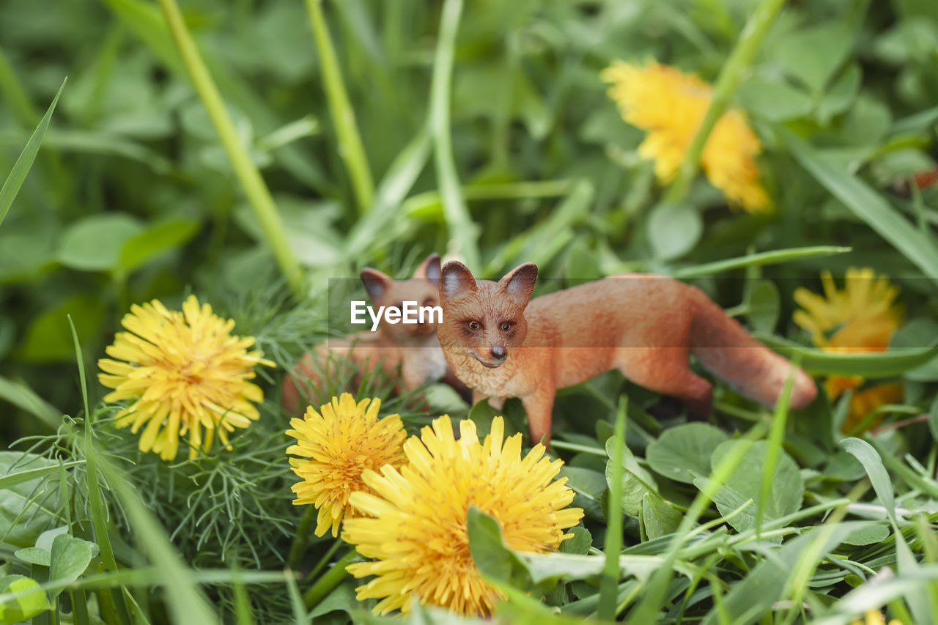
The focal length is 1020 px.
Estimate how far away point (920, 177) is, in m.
0.314
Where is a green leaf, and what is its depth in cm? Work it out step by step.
Pixel: (757, 260)
Edge pixels: (673, 273), (851, 249)
Span in pixels = √((851 − 673)² + (273 − 249)²) = 180 px
Physical span ≈ 4.5 cm
Depth = focal length × physical span / span in pixels = 1020 × 4.5 / 180 = 25.5 cm
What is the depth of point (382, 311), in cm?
24.1
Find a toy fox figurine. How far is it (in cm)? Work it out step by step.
Pixel: (598, 340)
Edge pixels: (440, 326), (809, 376)
Span in pixels = √((809 − 440)² + (376 − 326)²) = 372 px
Physical span ≈ 8.6 cm
Depth = focal length × physical span / span in pixels = 1020 × 8.6 / 372 = 23.6 cm
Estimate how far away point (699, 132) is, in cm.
32.3
